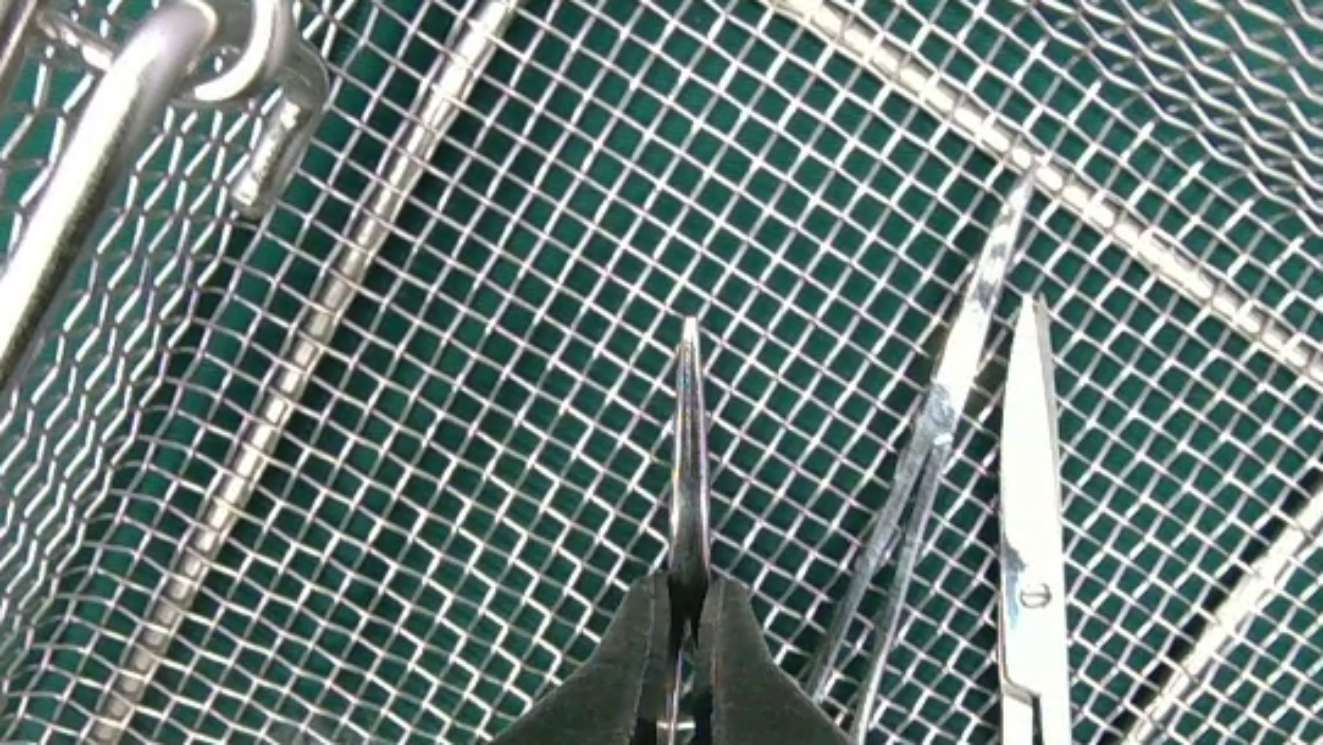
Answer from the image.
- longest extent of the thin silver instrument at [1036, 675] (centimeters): 7.1
